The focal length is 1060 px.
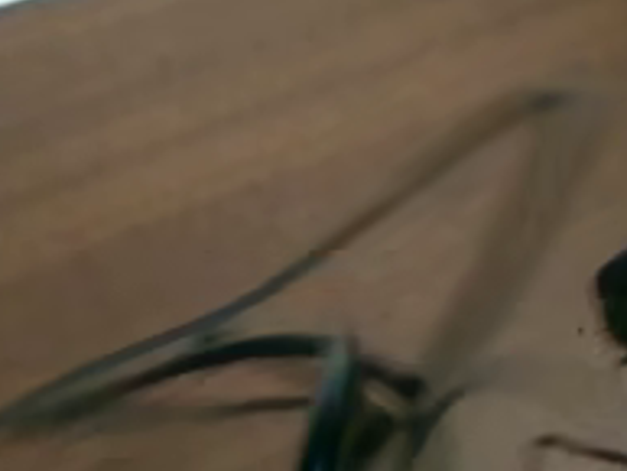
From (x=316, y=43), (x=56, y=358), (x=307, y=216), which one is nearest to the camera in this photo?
(x=56, y=358)

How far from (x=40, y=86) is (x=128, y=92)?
0.047 meters

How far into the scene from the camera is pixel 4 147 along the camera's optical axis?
0.552 metres

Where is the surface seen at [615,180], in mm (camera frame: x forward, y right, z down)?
(593, 170, -31)

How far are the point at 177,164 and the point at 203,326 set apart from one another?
0.091 m

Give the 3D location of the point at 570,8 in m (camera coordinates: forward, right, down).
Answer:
(0.634, 0.155, -0.137)

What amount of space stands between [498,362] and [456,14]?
211mm

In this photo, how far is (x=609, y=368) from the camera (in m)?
0.550

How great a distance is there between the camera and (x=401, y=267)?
556 millimetres

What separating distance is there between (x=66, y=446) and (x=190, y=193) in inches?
5.67

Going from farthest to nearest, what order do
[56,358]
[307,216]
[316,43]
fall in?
[316,43] → [307,216] → [56,358]

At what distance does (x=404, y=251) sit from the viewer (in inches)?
22.02

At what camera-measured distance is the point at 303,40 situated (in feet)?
1.970

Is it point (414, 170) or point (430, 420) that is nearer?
point (430, 420)

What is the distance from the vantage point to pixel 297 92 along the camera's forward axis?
588mm

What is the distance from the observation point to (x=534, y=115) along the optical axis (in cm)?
60.3

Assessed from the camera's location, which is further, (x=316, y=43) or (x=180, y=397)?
(x=316, y=43)

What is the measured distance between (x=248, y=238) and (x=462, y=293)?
0.380 ft

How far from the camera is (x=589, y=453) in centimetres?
53.2

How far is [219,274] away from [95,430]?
99mm

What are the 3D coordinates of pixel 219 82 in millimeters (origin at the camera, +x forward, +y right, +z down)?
(583, -52, -85)

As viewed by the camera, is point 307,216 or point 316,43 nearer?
point 307,216

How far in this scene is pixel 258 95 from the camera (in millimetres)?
584
